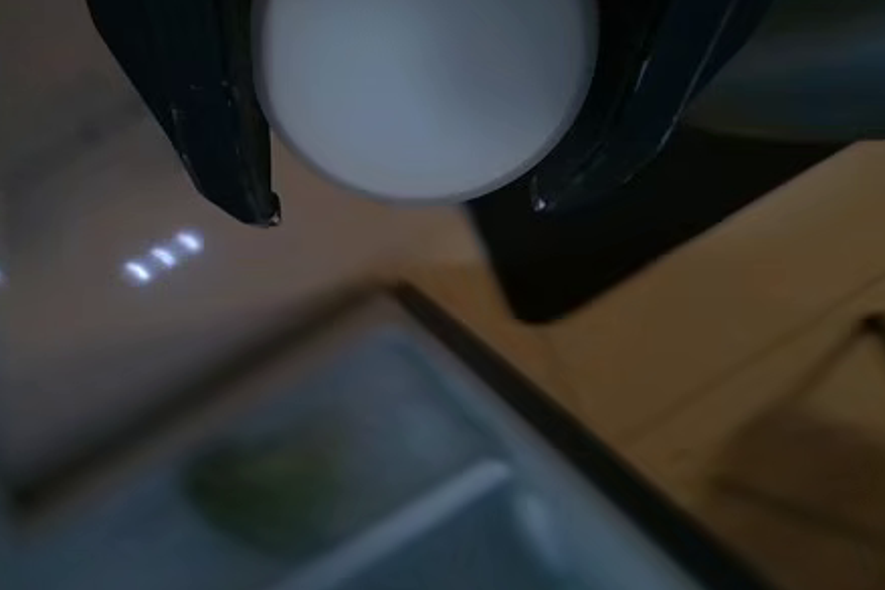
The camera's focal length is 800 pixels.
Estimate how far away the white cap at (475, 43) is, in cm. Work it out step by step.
Physical span ≈ 3.2 cm
Opposite edges: (255, 43), (595, 43)
Apparent span = 595 - 255 = 340 px
Depth = focal length * physical span / apparent span = 800 * 3.2 / 340 = 7.5 cm
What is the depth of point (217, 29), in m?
0.07
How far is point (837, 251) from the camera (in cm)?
88.5
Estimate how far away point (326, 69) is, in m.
0.08
